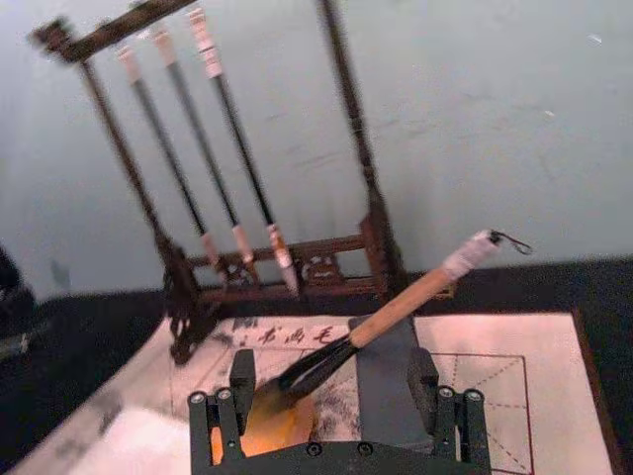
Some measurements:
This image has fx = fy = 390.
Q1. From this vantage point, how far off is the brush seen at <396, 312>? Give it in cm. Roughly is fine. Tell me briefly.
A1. The range from the camera to the brush seen at <396, 312> is 25 centimeters.

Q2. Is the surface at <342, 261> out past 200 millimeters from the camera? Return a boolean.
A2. True

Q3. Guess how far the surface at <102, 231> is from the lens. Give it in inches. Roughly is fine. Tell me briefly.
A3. The surface at <102, 231> has a depth from the camera of 27 inches.

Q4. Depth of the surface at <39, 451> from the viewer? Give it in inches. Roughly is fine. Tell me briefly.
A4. From where the picture was taken, the surface at <39, 451> is about 15 inches away.

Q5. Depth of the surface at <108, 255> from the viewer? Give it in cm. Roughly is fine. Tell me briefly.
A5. From where the picture was taken, the surface at <108, 255> is about 71 centimeters away.

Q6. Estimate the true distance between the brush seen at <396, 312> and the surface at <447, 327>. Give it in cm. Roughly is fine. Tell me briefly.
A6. The distance separating the brush seen at <396, 312> and the surface at <447, 327> is roughly 14 centimeters.

